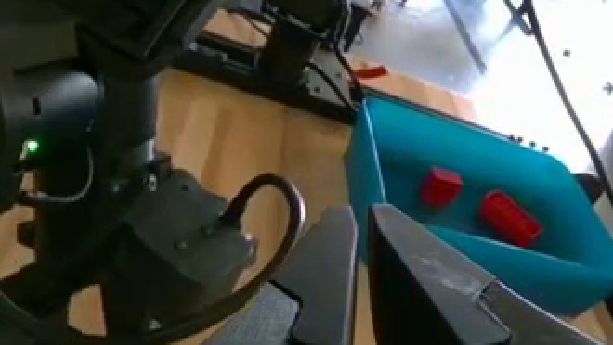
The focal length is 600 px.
**Depth estimate for pixel <82, 208>, please. Write numbers in words.**
Twenty-seven centimetres

**Depth estimate for pixel <292, 78>, please. Write numbers in words.**
Sixty-eight centimetres

**Depth estimate for pixel <420, 134>, please. Write numbers in words.**
Sixty-five centimetres

**Depth estimate for pixel <184, 78>, please. Write numbers in words.**
Sixty-five centimetres

**Depth estimate for pixel <565, 299>, please. Write numbers in words.**
Fifty-five centimetres

**Depth estimate for pixel <404, 323>, please. Write numbers in words.**
Nine centimetres

